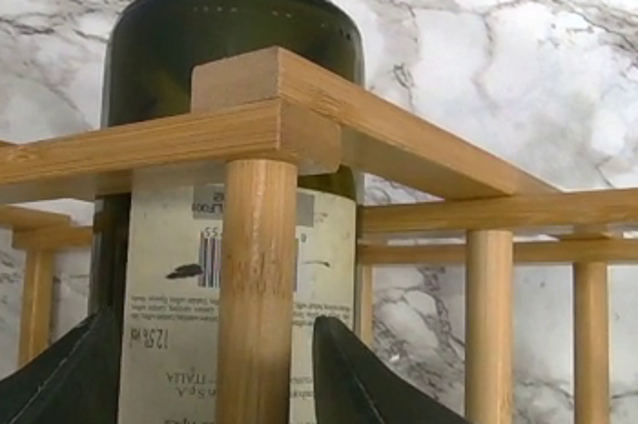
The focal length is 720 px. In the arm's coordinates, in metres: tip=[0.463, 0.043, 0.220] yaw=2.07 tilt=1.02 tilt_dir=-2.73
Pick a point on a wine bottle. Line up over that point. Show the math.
Wine bottle: pixel (157, 233)
Where the gripper would land: (214, 332)
Error right in the picture ≈ -0.012 m
Error up in the picture ≈ 0.022 m
Picture right, in the arm's axes = (cos(yaw), sin(yaw)) = (cos(2.07), sin(2.07)) = (-0.479, 0.878)
Picture up, in the arm's axes = (-sin(yaw), cos(yaw)) = (-0.878, -0.479)
Move = error right × picture right + error up × picture up = -0.012 × (-0.479, 0.878) + 0.022 × (-0.878, -0.479) = (-0.014, -0.021) m
New position = tip + move = (0.463, 0.043) + (-0.014, -0.021) = (0.449, 0.022) m
Length of the move = √((-0.014)² + (-0.021)²) = 0.025 m
Lined up to begin with (within 0.02 m)? 0.025 ≥ 0.02, so no
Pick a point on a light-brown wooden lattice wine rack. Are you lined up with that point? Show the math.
Light-brown wooden lattice wine rack: pixel (270, 119)
Where the gripper would land: (214, 332)
Error right in the picture ≈ 0.008 m
Error up in the picture ≈ 0.037 m
Picture right, in the arm's axes = (cos(yaw), sin(yaw)) = (cos(2.07), sin(2.07)) = (-0.479, 0.878)
Picture up, in the arm's axes = (-sin(yaw), cos(yaw)) = (-0.878, -0.479)
Move = error right × picture right + error up × picture up = 0.008 × (-0.479, 0.878) + 0.037 × (-0.878, -0.479) = (-0.036, -0.011) m
New position = tip + move = (0.463, 0.043) + (-0.036, -0.011) = (0.427, 0.032) m
Length of the move = √((-0.036)² + (-0.011)²) = 0.038 m
Lined up (within 0.02 m)? 0.038 ≥ 0.02, so no
